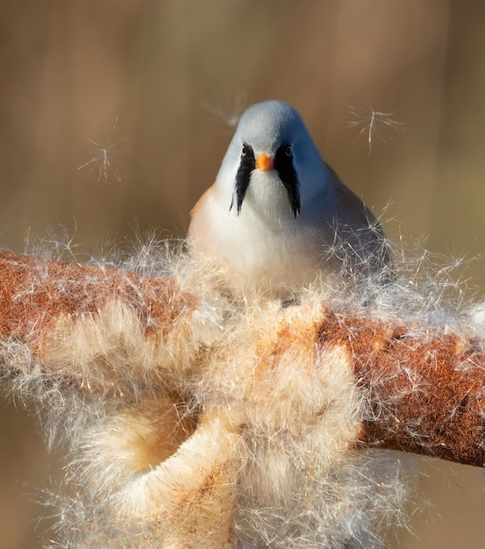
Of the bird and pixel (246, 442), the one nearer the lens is pixel (246, 442).
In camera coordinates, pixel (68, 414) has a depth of 23.6 centimeters.
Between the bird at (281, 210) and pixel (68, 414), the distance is 7.7 centimeters.
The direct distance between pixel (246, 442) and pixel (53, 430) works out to 4.1 centimeters.
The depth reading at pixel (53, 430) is 23.9 centimeters.
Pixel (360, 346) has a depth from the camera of 21.7 centimeters.
